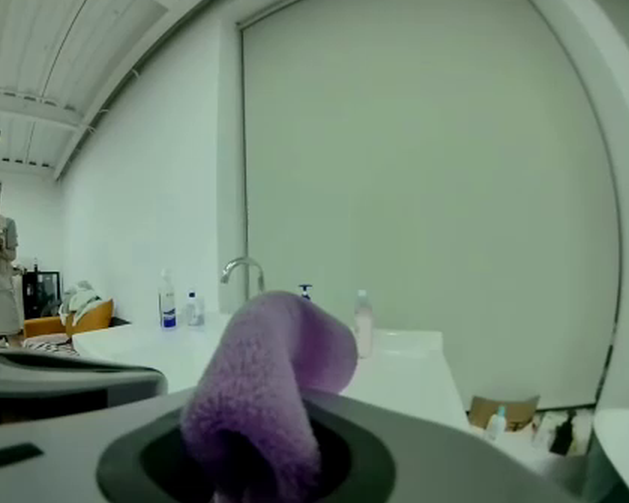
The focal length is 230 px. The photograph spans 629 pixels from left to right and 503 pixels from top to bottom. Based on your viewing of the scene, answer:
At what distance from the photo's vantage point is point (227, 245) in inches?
35.73

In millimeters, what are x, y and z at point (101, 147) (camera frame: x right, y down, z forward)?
(-1936, -1065, 1467)

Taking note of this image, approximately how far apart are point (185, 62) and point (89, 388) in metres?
1.69

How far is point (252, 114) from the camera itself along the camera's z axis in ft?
3.39

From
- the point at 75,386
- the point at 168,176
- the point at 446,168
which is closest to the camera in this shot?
the point at 75,386

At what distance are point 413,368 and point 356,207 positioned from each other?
0.57 meters

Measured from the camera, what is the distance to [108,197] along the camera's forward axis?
1296 mm

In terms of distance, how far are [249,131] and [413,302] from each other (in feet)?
3.40

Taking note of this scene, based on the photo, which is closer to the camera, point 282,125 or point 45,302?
point 282,125

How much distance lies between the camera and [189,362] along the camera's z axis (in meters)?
0.46

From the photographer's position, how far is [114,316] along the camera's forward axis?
46.73 inches

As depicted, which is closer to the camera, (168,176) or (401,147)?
(401,147)

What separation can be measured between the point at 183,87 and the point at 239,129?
18.62 inches

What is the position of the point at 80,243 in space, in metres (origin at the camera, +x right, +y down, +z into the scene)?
(-2.380, -0.133, 1.570)

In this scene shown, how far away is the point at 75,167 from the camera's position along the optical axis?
72.11 inches

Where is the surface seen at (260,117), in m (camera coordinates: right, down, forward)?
(-0.235, -0.661, 1.018)

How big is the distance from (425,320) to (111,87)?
276.5 centimetres

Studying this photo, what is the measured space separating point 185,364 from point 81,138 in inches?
131.04

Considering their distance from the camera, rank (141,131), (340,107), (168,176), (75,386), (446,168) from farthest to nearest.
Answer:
(141,131) > (168,176) > (340,107) > (446,168) > (75,386)

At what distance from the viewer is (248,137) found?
3.401 feet

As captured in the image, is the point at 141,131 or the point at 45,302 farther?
the point at 45,302

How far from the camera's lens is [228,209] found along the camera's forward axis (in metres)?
0.93

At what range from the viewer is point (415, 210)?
0.80 metres
